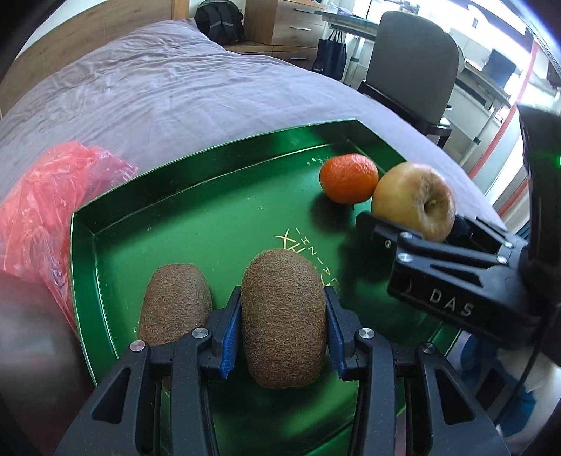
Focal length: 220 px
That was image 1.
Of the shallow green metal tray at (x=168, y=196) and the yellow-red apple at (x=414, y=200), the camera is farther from the shallow green metal tray.
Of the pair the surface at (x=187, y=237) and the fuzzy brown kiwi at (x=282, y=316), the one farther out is the surface at (x=187, y=237).
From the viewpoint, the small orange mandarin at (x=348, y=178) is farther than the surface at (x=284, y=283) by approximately 5.8 centimetres.
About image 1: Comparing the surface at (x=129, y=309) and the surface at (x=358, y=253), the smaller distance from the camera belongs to the surface at (x=129, y=309).
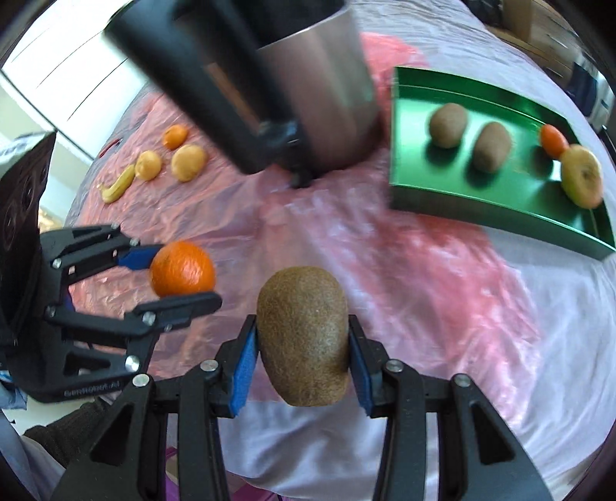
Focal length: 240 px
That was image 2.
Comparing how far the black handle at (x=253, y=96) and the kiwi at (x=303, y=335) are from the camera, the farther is the black handle.
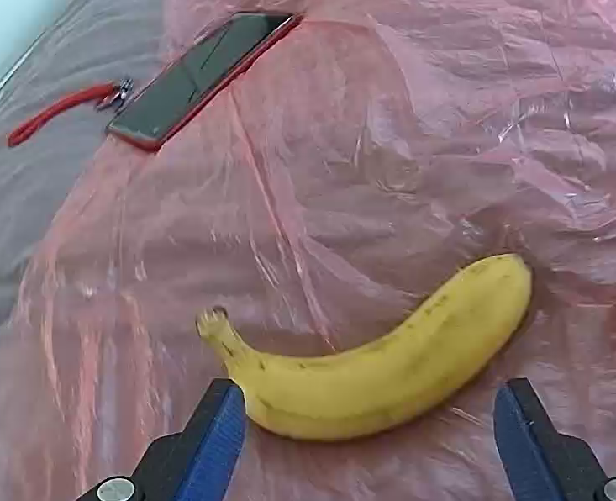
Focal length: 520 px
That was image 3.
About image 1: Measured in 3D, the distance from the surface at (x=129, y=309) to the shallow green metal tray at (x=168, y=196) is 9.4 centimetres.
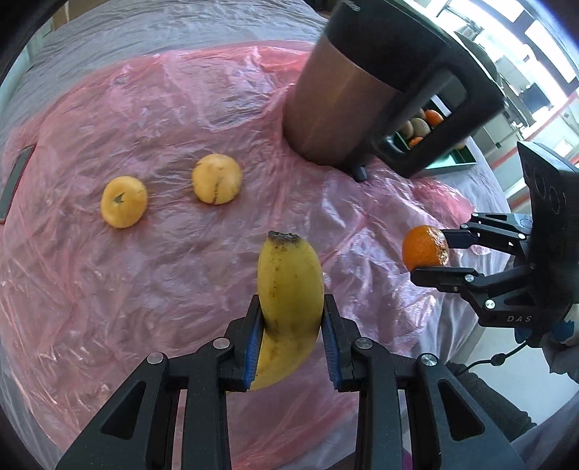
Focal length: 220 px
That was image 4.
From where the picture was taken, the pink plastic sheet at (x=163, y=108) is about 22.0 centimetres away.
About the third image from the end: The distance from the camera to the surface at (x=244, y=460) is 14.9 centimetres.
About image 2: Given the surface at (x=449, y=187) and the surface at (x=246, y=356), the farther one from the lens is the surface at (x=449, y=187).
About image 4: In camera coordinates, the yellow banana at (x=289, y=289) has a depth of 9.1 centimetres.
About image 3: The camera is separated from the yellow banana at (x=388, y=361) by 17.2 centimetres.
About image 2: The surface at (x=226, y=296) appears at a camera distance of 20.2 centimetres.
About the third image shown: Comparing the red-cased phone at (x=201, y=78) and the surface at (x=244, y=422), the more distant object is the red-cased phone at (x=201, y=78).
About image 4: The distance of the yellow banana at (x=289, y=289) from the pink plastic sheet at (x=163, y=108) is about 29.3 centimetres.
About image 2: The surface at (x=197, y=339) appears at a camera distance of 19.5 centimetres.
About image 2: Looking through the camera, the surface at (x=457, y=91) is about 20.9 centimetres away.
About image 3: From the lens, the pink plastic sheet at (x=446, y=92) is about 24.2 centimetres away.
